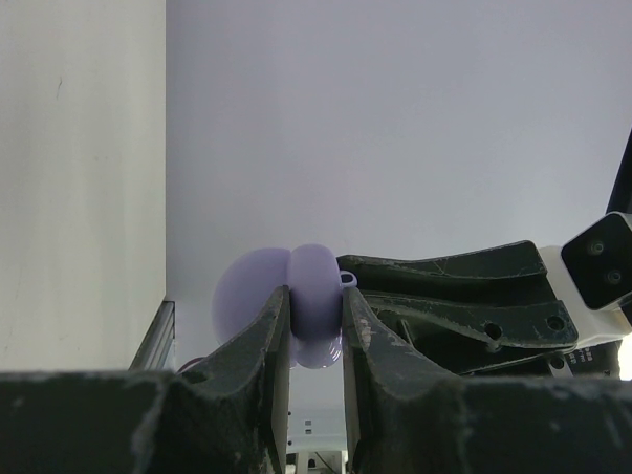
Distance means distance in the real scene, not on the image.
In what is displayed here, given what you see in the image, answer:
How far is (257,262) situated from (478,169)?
729 mm

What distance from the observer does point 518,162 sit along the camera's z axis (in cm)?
79.9

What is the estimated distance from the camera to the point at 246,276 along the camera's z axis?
161 mm

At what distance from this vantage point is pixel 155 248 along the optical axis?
61.5 centimetres

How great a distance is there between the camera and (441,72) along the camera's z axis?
28.79 inches

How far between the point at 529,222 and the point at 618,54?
35.7cm

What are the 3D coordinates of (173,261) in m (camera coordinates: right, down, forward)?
(-0.263, 0.045, 0.758)

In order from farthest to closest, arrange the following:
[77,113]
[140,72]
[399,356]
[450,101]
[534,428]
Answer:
1. [450,101]
2. [140,72]
3. [77,113]
4. [399,356]
5. [534,428]

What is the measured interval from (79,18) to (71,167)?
0.109m

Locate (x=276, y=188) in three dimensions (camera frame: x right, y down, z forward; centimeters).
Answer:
(-7.2, -8.9, 74.7)

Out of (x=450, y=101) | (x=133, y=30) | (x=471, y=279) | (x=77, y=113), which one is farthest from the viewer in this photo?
(x=450, y=101)

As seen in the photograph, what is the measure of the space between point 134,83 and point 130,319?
0.271 meters

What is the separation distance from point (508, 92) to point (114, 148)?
2.265ft

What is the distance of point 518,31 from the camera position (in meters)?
0.730

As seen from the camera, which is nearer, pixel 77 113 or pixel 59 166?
pixel 59 166

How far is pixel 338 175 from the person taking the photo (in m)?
0.756

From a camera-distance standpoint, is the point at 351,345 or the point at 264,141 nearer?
the point at 351,345

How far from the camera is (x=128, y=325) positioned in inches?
18.85

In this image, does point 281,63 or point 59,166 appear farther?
point 281,63

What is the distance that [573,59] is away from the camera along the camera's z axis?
758mm

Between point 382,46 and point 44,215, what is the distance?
0.616 m

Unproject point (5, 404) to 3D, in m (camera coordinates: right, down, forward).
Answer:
(-0.025, 0.014, 0.033)

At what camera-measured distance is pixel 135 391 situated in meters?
0.034
